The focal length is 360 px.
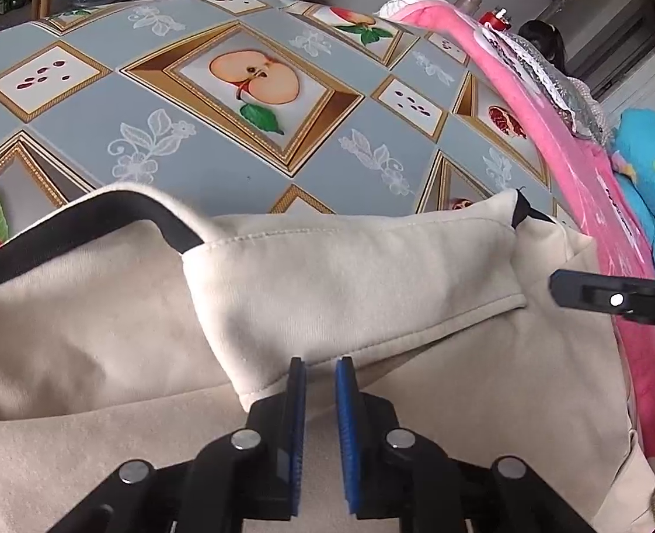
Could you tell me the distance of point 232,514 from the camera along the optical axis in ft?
0.18

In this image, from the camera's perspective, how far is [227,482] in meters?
0.06

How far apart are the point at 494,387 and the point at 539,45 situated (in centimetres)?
153.8

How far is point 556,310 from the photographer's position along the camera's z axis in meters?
0.23

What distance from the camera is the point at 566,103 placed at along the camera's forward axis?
57.9 cm

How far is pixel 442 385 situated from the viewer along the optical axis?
144 mm

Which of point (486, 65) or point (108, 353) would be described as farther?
point (486, 65)

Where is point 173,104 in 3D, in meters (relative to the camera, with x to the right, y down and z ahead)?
(-0.087, -0.094, 0.177)

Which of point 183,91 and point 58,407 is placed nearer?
point 58,407

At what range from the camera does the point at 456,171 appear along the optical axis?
27.4cm

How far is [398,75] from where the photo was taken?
31.6cm

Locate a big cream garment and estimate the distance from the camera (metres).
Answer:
[90, 359], 0.096 metres

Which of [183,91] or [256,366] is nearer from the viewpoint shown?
[256,366]

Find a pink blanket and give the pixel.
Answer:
[586,166]

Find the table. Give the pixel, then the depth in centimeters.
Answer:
(173, 125), 17.0 centimeters

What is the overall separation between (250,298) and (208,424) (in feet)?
0.14

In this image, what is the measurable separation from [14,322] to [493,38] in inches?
33.75

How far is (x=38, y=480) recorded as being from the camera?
0.207 ft

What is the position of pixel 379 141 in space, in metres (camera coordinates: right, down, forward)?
(0.038, -0.090, 0.247)

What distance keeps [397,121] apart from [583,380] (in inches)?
9.73
